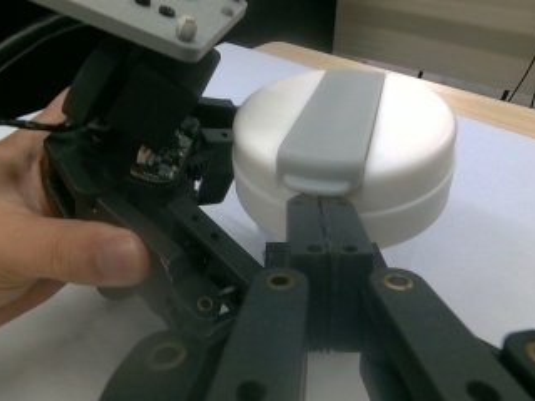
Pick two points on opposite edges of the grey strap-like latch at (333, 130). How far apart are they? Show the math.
Physical size ≈ 2.1 cm
Edges: (295, 122), (370, 139)
Apparent size = √((370 − 295)² + (139 − 122)²) = 77 px
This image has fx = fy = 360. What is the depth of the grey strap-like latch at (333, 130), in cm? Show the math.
Depth = focal length × physical size / apparent size = 360 × 2.1 / 77 = 9.8 cm
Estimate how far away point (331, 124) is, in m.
0.100
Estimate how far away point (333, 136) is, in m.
0.096
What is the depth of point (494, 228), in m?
0.236
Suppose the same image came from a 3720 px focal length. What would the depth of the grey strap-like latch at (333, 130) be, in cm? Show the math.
Depth = focal length × physical size / apparent size = 3720 × 2.1 / 77 = 101.5 cm
